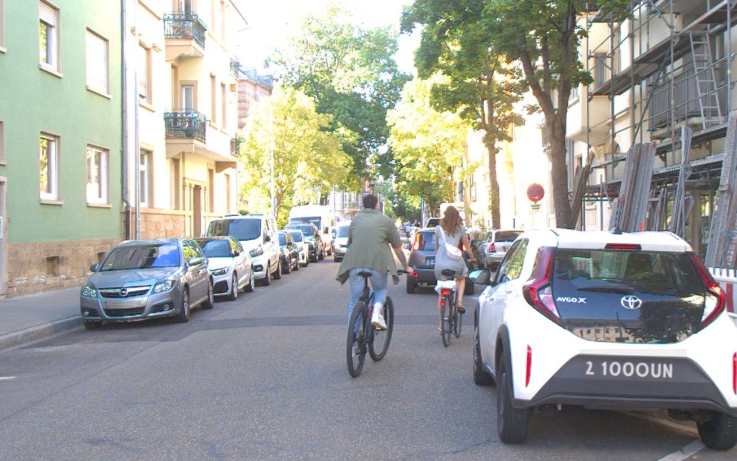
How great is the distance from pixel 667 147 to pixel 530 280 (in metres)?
14.5

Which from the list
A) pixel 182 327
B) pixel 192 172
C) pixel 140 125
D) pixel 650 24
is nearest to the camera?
pixel 182 327

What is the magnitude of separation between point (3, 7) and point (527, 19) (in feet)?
35.9

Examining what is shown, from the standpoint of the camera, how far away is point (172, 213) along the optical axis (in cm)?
3302

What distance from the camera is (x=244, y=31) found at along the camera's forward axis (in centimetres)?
4659

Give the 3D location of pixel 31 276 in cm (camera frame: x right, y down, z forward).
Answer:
(-754, 98, 2061)

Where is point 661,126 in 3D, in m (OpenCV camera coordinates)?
(6.86, -2.32, 21.18)

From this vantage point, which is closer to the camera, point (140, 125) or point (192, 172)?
point (140, 125)

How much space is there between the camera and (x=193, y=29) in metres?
34.6

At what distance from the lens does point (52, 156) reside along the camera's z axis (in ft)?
74.1

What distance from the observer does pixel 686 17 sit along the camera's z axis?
2107cm

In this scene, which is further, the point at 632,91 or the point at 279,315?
the point at 632,91

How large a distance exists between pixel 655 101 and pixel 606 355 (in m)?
16.0

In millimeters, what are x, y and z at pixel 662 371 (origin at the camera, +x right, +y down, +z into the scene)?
(1989, 910, 6125)

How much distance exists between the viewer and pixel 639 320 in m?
6.17

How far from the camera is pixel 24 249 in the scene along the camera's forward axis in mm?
20239

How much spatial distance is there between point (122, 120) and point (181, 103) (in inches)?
290

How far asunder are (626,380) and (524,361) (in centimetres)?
69

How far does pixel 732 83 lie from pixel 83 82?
16057 mm

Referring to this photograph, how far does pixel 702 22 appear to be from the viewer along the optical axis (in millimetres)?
17060

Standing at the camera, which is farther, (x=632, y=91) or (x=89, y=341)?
(x=632, y=91)

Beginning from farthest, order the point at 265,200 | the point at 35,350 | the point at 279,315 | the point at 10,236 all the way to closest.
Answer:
the point at 265,200 → the point at 10,236 → the point at 279,315 → the point at 35,350

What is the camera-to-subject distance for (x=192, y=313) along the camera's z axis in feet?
54.0
